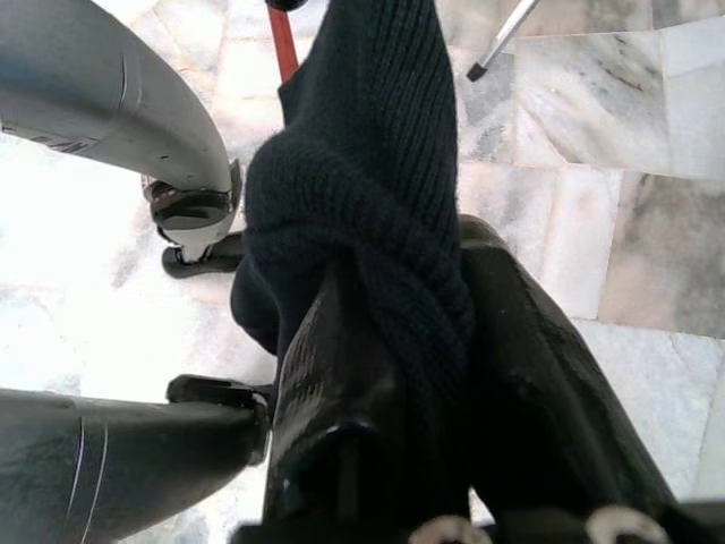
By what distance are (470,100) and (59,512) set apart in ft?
2.934

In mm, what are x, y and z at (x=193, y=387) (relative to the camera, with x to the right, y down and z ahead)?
(-154, 108, 413)

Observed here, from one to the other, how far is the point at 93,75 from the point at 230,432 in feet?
0.894

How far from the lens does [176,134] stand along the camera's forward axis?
338 millimetres

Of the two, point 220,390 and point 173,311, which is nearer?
point 220,390

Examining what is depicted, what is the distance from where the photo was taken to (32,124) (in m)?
0.257

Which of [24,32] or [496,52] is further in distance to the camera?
[496,52]

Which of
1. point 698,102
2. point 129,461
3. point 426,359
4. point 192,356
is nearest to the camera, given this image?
point 426,359

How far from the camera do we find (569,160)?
877 mm

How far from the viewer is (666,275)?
824 mm

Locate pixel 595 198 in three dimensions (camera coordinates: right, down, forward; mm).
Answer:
(437, -129, 858)

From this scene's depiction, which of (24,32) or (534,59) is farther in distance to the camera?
(534,59)

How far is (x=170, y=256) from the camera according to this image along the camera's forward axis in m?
0.757

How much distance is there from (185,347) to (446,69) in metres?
0.776

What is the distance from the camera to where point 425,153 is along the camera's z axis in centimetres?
6.4

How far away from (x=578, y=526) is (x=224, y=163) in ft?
1.368

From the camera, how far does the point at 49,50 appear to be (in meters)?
0.237

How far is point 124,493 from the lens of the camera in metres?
0.259

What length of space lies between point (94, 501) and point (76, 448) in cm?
3.1

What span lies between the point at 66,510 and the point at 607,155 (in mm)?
965

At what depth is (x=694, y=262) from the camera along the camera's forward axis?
83.2 cm

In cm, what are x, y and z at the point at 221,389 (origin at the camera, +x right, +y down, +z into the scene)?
(-13.2, 11.3, 42.4)

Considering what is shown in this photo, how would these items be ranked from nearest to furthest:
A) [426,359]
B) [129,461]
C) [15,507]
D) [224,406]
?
[426,359], [15,507], [129,461], [224,406]
